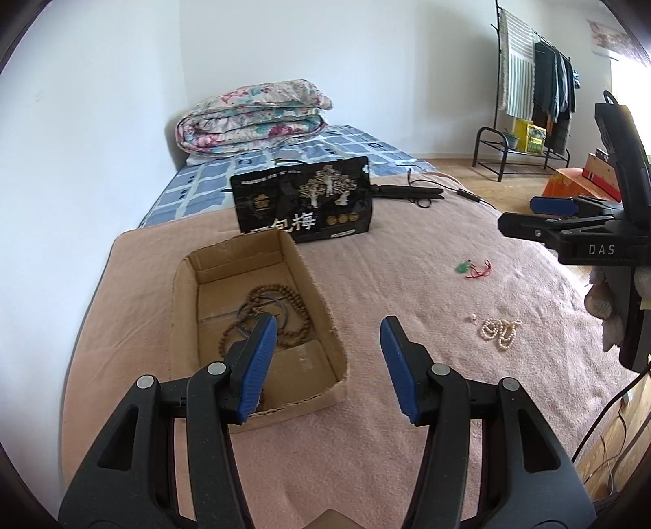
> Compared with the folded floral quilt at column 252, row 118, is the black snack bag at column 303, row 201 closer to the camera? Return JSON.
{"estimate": true}
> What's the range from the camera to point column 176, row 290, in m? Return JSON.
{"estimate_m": 0.287}
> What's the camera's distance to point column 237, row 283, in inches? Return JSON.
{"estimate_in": 14.6}
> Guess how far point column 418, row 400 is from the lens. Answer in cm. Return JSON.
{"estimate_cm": 6.6}
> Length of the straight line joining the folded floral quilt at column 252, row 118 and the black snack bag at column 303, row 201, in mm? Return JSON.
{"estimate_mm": 841}
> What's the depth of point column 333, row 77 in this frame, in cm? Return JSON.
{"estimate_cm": 134.4}
